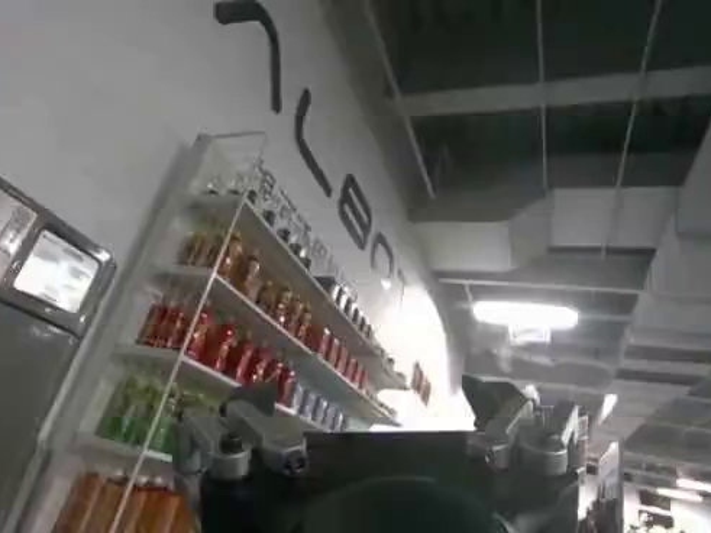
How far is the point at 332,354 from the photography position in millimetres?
2894

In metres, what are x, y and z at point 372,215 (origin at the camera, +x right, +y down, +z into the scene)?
(0.151, -0.449, 4.238)

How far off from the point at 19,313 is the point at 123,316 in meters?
1.268

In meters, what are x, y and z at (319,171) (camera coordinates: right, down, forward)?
(-0.247, -0.642, 3.277)

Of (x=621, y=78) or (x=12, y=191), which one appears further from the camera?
(x=621, y=78)

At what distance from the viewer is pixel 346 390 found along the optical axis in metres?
3.106

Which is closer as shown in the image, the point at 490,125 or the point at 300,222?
the point at 300,222

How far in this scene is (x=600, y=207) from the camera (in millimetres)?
4331

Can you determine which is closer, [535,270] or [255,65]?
[255,65]

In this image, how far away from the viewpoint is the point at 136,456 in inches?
64.96

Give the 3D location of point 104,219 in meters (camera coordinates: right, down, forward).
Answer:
(-0.923, -0.172, 1.752)

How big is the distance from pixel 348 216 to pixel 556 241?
250.1 cm

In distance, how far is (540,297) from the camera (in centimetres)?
626.0

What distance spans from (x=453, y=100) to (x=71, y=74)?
2989 mm

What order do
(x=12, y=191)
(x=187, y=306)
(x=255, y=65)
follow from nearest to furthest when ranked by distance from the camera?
(x=12, y=191) < (x=187, y=306) < (x=255, y=65)

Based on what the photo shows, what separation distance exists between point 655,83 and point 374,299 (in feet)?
8.661

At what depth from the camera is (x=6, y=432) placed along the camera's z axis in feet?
2.049

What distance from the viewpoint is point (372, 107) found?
413.3cm

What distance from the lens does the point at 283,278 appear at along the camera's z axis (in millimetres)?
2406

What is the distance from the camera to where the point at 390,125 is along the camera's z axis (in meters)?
4.509

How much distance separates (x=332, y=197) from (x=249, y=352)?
1609mm

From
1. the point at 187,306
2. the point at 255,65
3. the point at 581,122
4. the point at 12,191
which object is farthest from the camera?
the point at 581,122

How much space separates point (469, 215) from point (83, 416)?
3.951 meters
